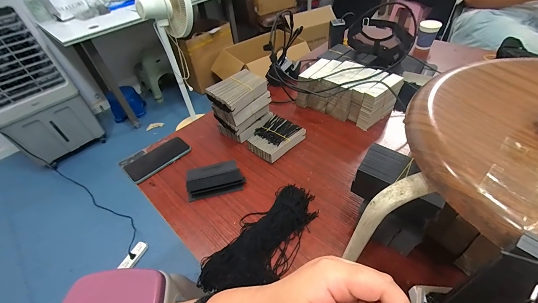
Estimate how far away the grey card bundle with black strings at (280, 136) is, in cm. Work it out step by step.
Edge pixels: (256, 155), (294, 123)
Physical size across the line of sight ≈ 13.2 cm
Size in pixels = sqrt((294 - 256)^2 + (155 - 123)^2) = 50 px
Focal length ≈ 250 px
Distance = focal length * physical size / size in pixels = 250 * 13.2 / 50 = 66.0 cm
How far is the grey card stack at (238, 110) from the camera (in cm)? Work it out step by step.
Edge pixels: (216, 119), (270, 91)
Physical size across the line of sight ≈ 16.4 cm
Size in pixels = sqrt((270 - 216)^2 + (119 - 91)^2) = 61 px
Distance = focal length * physical size / size in pixels = 250 * 16.4 / 61 = 67.2 cm
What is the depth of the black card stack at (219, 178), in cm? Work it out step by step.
Edge pixels: (186, 188), (243, 175)
Physical size across the line of sight ≈ 14.0 cm
Size in pixels = sqrt((243 - 186)^2 + (188 - 175)^2) = 58 px
Distance = focal length * physical size / size in pixels = 250 * 14.0 / 58 = 60.3 cm
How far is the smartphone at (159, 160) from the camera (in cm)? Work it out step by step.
Edge pixels: (127, 174), (183, 140)
Physical size across the line of sight ≈ 17.4 cm
Size in pixels = sqrt((183 - 127)^2 + (174 - 140)^2) = 66 px
Distance = focal length * physical size / size in pixels = 250 * 17.4 / 66 = 65.9 cm
